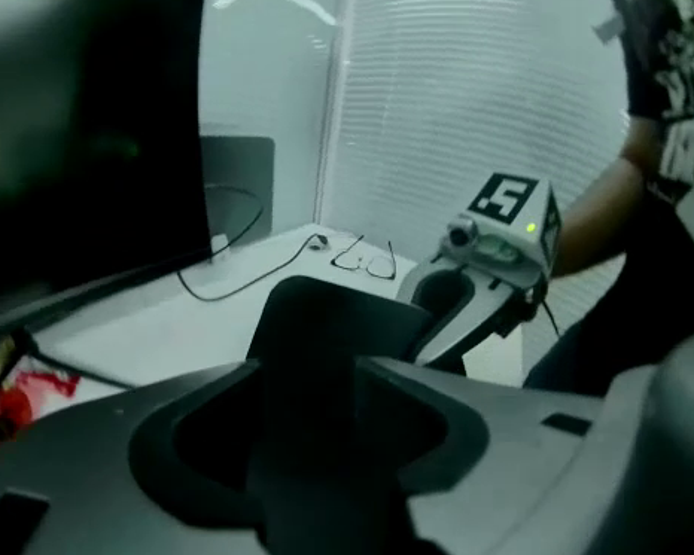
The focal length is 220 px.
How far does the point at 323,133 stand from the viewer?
568 millimetres

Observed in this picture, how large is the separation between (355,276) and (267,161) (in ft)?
1.025

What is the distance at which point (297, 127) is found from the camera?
48.9 cm

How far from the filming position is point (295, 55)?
0.376 meters

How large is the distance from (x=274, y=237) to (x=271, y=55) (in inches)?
17.48

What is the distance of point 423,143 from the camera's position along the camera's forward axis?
0.474 meters

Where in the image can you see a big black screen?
(21, 94)

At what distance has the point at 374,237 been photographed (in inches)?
25.33

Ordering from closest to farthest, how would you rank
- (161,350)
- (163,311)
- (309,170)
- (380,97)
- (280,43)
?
(161,350), (163,311), (280,43), (380,97), (309,170)

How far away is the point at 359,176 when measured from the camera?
1.945 ft

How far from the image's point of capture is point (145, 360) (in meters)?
0.215

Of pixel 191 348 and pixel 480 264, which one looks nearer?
pixel 480 264

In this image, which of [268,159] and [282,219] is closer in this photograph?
[268,159]

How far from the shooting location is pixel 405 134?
48.4 centimetres

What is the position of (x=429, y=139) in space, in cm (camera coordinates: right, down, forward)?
(20.3, -31.4, 46.3)

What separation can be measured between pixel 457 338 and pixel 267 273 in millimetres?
361

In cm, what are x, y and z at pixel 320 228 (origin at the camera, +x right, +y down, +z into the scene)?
(-7.8, -15.1, 67.4)

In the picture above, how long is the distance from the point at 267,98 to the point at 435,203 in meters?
0.461
